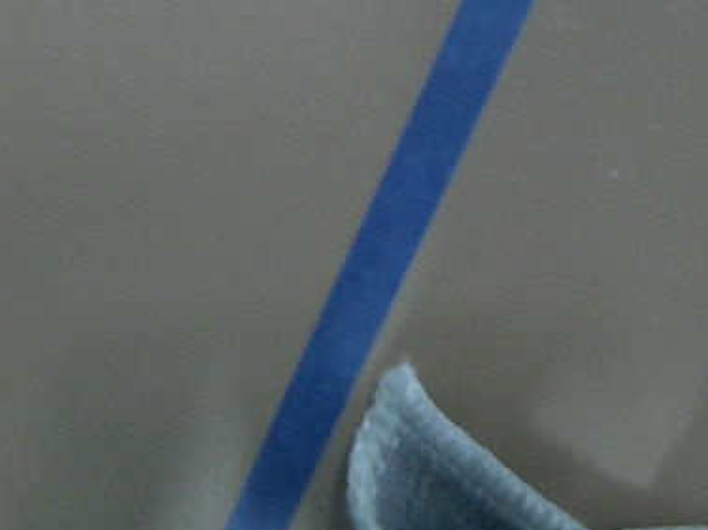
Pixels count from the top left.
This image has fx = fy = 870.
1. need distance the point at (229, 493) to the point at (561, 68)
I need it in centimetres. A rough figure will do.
The segment joining the point at (229, 493) and the point at (561, 68) has a length of 9 centimeters.
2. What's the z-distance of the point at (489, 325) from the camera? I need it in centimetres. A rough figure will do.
Along the camera's viewing axis, the point at (489, 325) is 14 centimeters out.
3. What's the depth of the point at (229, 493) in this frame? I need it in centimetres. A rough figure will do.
Relative to the camera, the point at (229, 493) sits at a depth of 15 centimeters.
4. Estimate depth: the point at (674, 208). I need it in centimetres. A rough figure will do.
The depth of the point at (674, 208) is 13 centimeters.
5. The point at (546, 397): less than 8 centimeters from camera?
No
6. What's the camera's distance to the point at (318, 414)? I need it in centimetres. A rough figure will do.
Seen from the camera, the point at (318, 414) lies at a depth of 15 centimeters.
